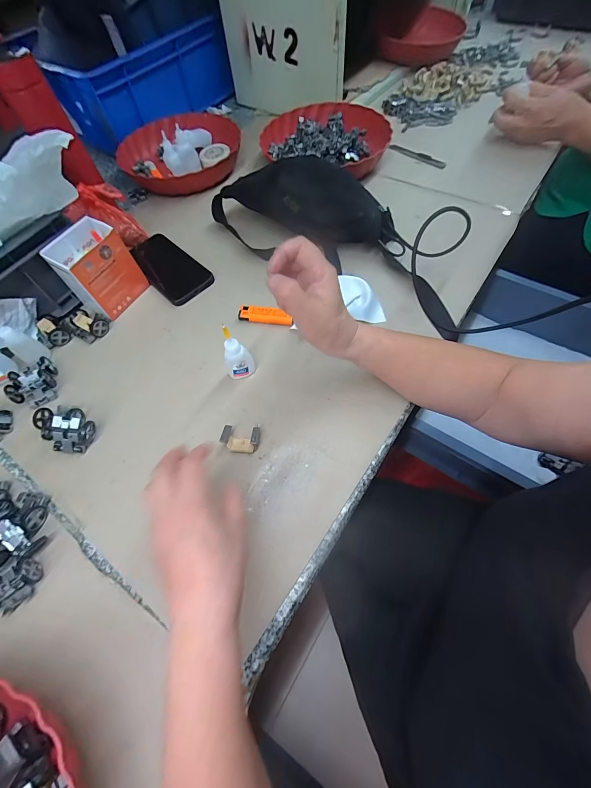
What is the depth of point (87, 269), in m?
0.432
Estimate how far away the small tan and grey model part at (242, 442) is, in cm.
37.0
